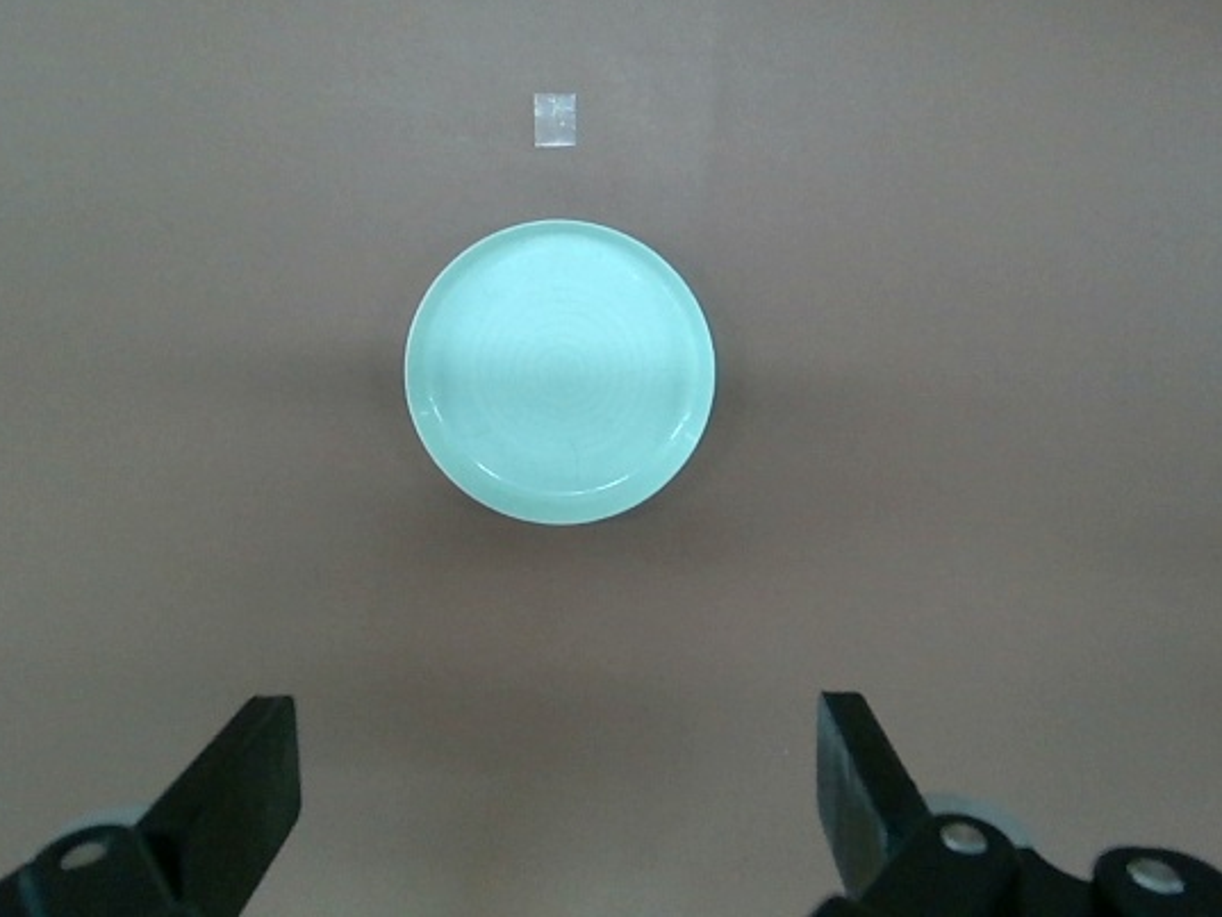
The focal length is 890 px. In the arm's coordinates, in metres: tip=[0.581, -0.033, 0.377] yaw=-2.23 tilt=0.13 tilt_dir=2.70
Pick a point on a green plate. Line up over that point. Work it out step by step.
Green plate: at (558, 349)
Where the gripper would land: (579, 347)
Error right in the picture: about -0.012 m
Error up in the picture: about -0.001 m
Picture right, in the arm's axes = (cos(yaw), sin(yaw)) = (cos(-2.23), sin(-2.23)) = (-0.612, -0.790)
Picture up, in the arm's axes = (-sin(yaw), cos(yaw)) = (0.790, -0.612)
Move = error right * picture right + error up * picture up = -0.012 * (-0.612, -0.790) + (-0.001) * (0.790, -0.612) = (0.007, 0.010) m
New position = tip + move = (0.581, -0.033) + (0.007, 0.010) = (0.588, -0.023) m
Distance to move = sqrt(0.007^2 + 0.010^2) = 0.012 m
Lined up already (within 0.02 m)? 0.012 < 0.02, so yes
